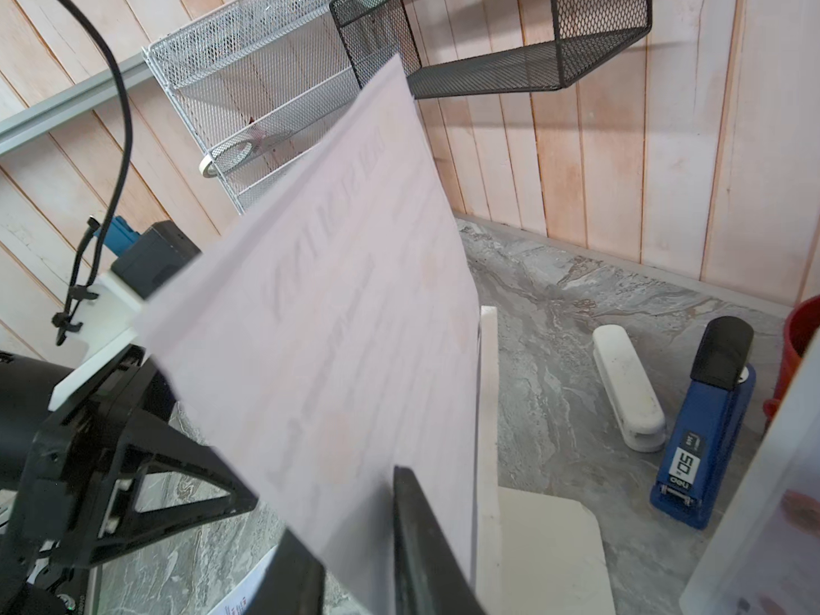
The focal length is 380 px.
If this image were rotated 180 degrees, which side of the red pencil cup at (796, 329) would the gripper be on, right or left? right
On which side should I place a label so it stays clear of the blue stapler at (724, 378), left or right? left
